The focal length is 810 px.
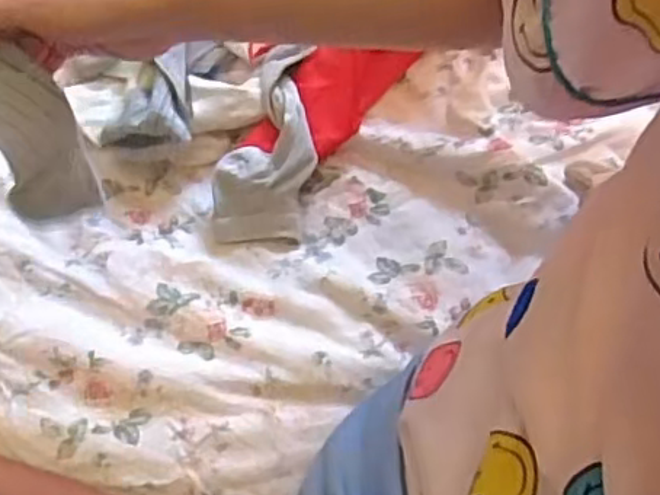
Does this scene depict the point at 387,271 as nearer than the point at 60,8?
No

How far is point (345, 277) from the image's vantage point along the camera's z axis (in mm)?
612

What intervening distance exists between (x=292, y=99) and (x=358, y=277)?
0.15m

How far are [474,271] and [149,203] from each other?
0.26 meters

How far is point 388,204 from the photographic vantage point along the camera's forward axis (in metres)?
0.64

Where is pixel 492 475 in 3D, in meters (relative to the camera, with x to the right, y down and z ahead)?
(0.077, 0.109, 0.408)

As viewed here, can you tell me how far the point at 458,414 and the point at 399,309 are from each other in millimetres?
169

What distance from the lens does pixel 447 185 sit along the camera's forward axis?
64.7cm

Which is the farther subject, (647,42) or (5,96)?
(5,96)

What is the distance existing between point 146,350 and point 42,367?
73 millimetres

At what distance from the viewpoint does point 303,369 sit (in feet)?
1.89

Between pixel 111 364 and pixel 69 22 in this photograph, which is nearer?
pixel 69 22

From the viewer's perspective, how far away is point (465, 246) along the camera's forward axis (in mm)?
630

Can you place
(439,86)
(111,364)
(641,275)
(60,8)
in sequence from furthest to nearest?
(439,86) → (111,364) → (60,8) → (641,275)

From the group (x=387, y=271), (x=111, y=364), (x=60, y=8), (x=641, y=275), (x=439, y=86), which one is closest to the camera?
(x=641, y=275)

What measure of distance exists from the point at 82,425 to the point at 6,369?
0.07m

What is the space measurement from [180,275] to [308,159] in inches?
5.19

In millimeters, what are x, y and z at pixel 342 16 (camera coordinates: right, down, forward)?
(7, -125, 438)

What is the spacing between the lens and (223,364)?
569 mm

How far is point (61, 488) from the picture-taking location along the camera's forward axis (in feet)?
1.82

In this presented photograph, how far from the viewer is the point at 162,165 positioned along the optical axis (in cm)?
64.2

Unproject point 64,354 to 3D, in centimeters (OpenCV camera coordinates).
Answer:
(-18.7, 7.6, 56.0)

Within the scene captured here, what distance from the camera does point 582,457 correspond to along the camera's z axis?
1.175 ft
